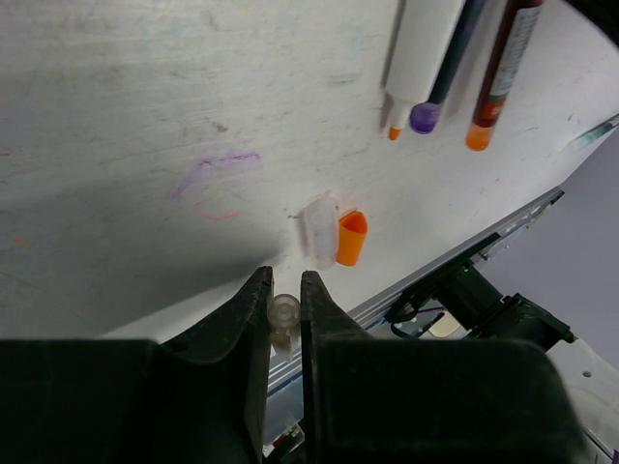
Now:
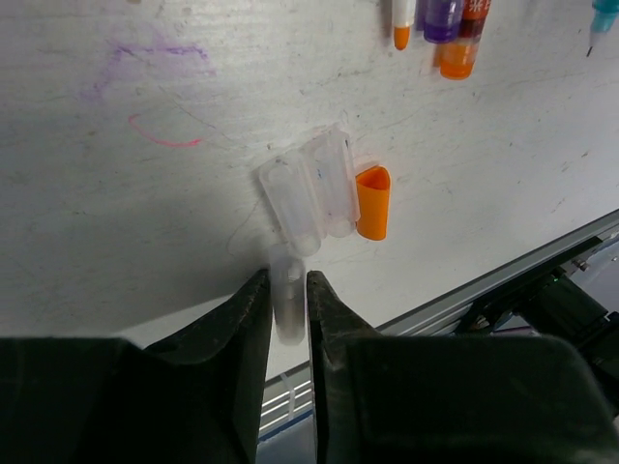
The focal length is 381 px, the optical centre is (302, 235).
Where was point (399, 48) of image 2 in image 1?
[392, 139]
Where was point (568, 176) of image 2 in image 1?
[484, 195]
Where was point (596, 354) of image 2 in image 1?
[493, 330]
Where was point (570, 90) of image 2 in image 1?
[493, 141]
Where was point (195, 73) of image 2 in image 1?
[249, 169]
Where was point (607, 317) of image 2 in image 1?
[502, 300]
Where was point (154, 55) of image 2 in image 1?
[225, 162]
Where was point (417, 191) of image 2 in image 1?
[379, 222]
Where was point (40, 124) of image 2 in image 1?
[132, 218]
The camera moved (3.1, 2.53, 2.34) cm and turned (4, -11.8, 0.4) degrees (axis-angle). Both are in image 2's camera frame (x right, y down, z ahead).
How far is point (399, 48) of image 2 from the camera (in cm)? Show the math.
Match in image 1: (392, 139)
Lens distortion: small
Corrected for the turn = (392, 139) rotated by (-4, 11.8, -0.4) degrees = (478, 160)
Parallax in y = 160 - 48 = 112 px
Pixels from centre = 160 - 235 = -75 px
Depth = (focal length × move down - pixels from centre × move ahead) / parallax = (381 × 2.53 - (-75) × 2.34) / 112 = (963.93 - (-175.5)) / 112 = 1139.43 / 112 = 10.2 cm
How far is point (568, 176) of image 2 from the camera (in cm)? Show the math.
Match in image 1: (484, 195)
Lens distortion: small
Corrected for the turn = (484, 195) rotated by (-4, 11.8, -0.4) degrees = (591, 217)
Parallax in y = 217 - 176 = 41 px
Pixels from centre = 217 - 235 = -18 px
Depth = (focal length × move down - pixels from centre × move ahead) / parallax = (381 × 2.53 - (-18) × 2.34) / 41 = (963.93 - (-42.12)) / 41 = 1006.05 / 41 = 24.5 cm
